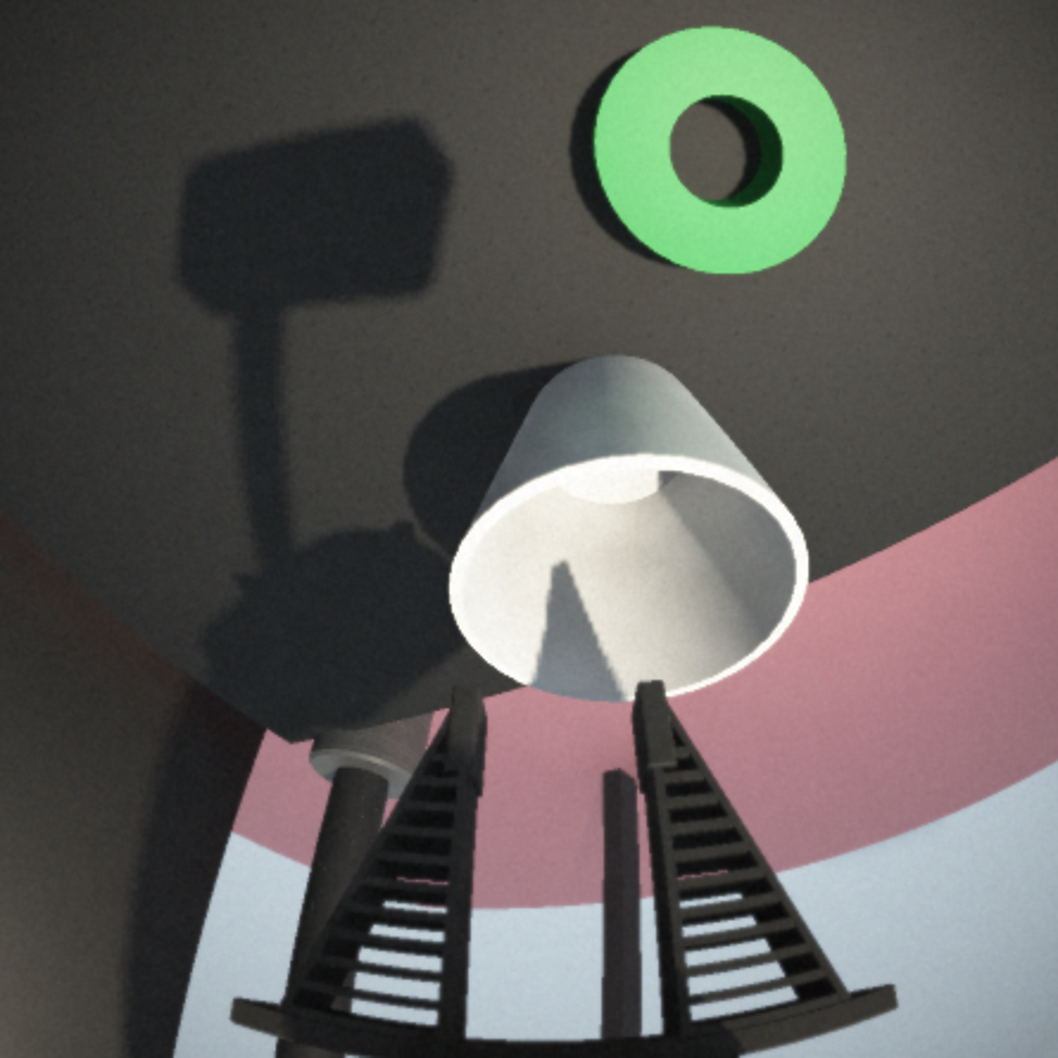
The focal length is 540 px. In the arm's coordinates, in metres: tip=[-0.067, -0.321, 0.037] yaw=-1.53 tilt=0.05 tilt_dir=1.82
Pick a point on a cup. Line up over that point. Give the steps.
Cup: pixel (626, 543)
Where the gripper would land: (565, 477)
Offset right in the picture: about 0.022 m
Offset up in the picture: about -0.015 m
Picture right, in the arm's axes = (cos(yaw), sin(yaw)) = (cos(-1.53), sin(-1.53)) = (0.041, -0.999)
Picture up, in the arm's axes = (-sin(yaw), cos(yaw)) = (0.999, 0.041)
Move = offset right * picture right + offset up * picture up = 0.022 * (0.041, -0.999) + (-0.015) * (0.999, 0.041) = (-0.014, -0.023) m
Goal = tip + move = (-0.067, -0.321) + (-0.014, -0.023) = (-0.081, -0.344) m
Length of the move = sqrt((-0.014)^2 + (-0.023)^2) = 0.027 m
Lined up before the move (within 0.02 m)? 0.027 >= 0.02, so no
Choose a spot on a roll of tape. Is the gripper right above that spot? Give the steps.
Roll of tape: pixel (781, 127)
Where the gripper would land: (565, 477)
Offset right in the picture: about 0.060 m
Offset up in the picture: about 0.126 m
Picture right, in the arm's axes = (cos(yaw), sin(yaw)) = (cos(-1.53), sin(-1.53)) = (0.041, -0.999)
Picture up, in the arm's axes = (-sin(yaw), cos(yaw)) = (0.999, 0.041)
Move = offset right * picture right + offset up * picture up = 0.060 * (0.041, -0.999) + 0.126 * (0.999, 0.041) = (0.128, -0.055) m
Goal = tip + move = (-0.067, -0.321) + (0.128, -0.055) = (0.061, -0.376) m
Length of the move = sqrt(0.128^2 + (-0.055)^2) = 0.139 m
Lined up (within 0.02 m)? 0.139 >= 0.02, so no
